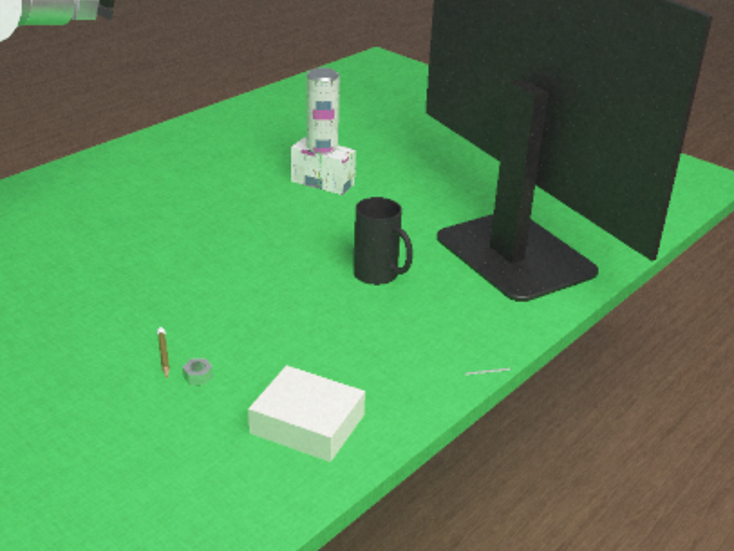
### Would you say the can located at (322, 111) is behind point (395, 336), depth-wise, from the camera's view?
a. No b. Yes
b

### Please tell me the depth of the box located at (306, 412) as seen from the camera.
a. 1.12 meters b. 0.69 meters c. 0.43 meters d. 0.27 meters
a

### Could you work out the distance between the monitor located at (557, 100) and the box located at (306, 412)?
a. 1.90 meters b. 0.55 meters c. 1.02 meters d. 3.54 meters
b

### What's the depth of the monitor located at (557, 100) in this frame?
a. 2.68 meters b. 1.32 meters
b

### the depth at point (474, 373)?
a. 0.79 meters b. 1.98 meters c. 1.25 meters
c

